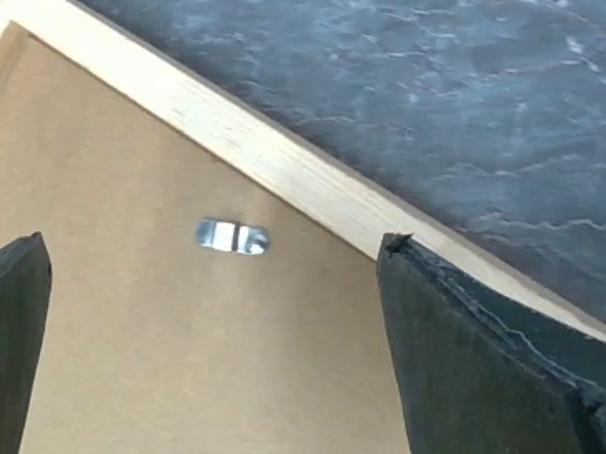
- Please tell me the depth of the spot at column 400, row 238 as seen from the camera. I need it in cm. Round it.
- That's 15 cm.
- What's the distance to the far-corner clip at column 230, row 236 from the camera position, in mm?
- Estimated at 212 mm.
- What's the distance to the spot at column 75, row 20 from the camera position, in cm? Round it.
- Approximately 21 cm.
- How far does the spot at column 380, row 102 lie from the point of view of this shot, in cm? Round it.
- It's 20 cm away.
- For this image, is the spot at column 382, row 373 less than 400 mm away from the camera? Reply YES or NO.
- YES
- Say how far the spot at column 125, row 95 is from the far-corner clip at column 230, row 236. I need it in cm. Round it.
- Straight line: 5 cm.
